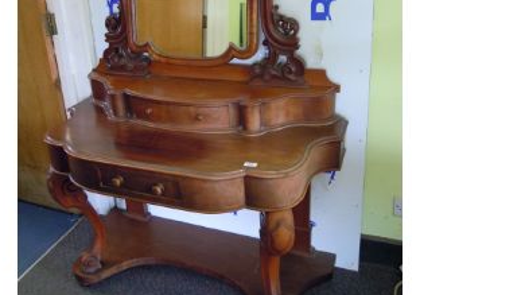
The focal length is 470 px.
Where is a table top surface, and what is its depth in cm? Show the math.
Location: (191, 147)
Edges: (46, 139), (339, 142)
Size in the image = sqrt((339 - 46)^2 + (142 - 139)^2) = 293 px
Physical size: about 102.5 cm
Depth = focal length * physical size / size in the image = 470 * 102.5 / 293 = 164.4 cm
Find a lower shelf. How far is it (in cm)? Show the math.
Location: (205, 257)
Edges: (76, 263), (329, 276)
Size in the image = sqrt((329 - 76)^2 + (276 - 263)^2) = 253 px
Physical size: about 115.5 cm
Depth = focal length * physical size / size in the image = 470 * 115.5 / 253 = 214.6 cm
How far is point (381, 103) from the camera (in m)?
1.82
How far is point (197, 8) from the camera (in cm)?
186.7
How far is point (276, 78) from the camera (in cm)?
180.2
